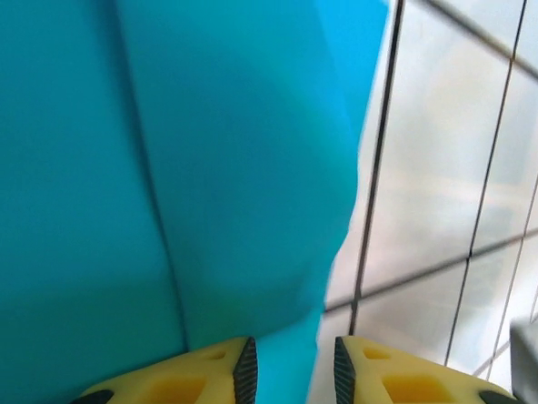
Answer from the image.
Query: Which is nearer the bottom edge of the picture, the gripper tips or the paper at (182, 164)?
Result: the gripper tips
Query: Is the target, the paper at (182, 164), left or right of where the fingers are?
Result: left
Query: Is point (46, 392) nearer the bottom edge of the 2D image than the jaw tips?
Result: yes
